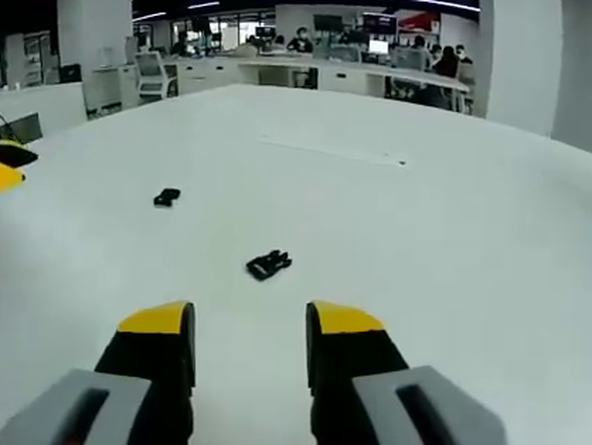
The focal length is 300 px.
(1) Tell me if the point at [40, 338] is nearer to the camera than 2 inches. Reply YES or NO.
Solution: NO
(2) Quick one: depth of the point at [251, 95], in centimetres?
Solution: about 83.6 centimetres
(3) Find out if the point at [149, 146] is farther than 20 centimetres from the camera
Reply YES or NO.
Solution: YES
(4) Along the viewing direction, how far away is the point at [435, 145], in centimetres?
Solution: about 49.9 centimetres
